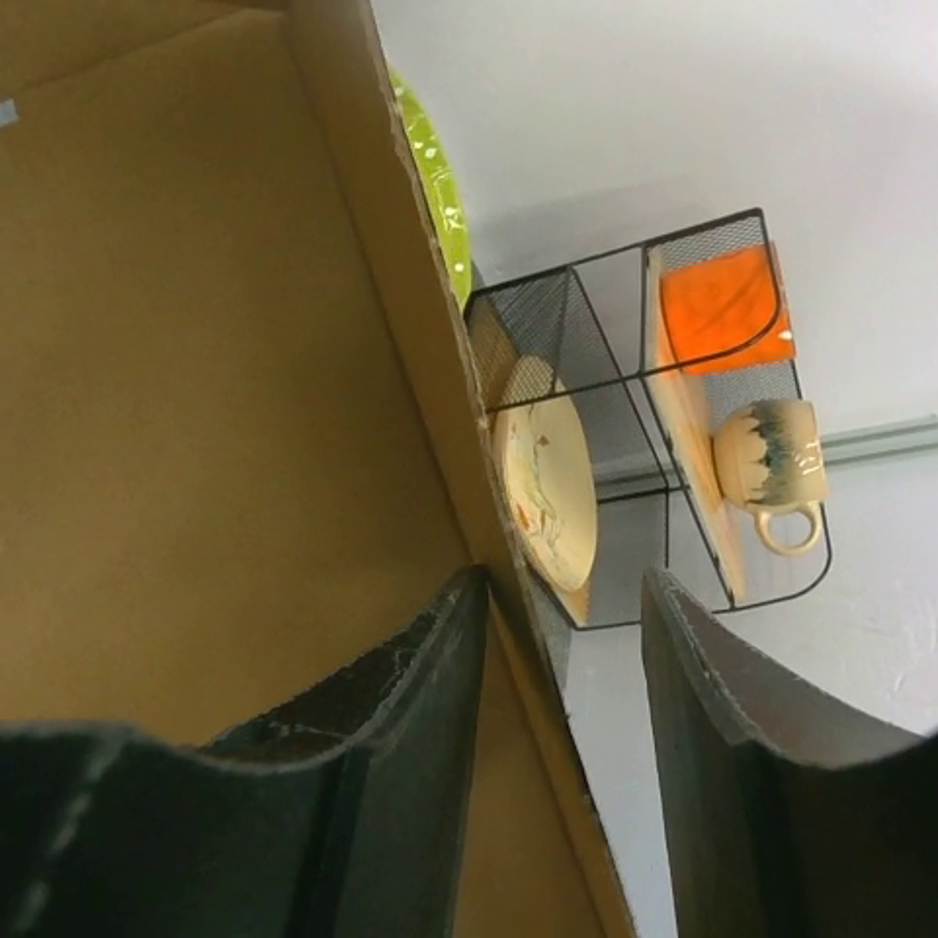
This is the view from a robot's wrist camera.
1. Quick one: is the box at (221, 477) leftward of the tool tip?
Yes
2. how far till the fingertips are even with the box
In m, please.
About 0.028 metres
